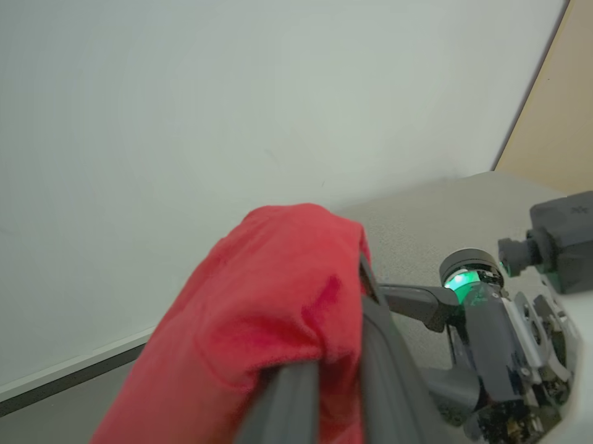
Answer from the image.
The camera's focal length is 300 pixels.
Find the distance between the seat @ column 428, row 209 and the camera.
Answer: Around 70.7 cm
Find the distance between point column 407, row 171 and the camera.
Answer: Around 96.4 cm
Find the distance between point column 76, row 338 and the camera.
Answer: Around 55.3 cm
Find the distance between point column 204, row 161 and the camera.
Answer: Around 55.2 cm
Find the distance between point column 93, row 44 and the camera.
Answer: Around 39.8 cm
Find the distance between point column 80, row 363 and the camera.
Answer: Around 57.8 cm
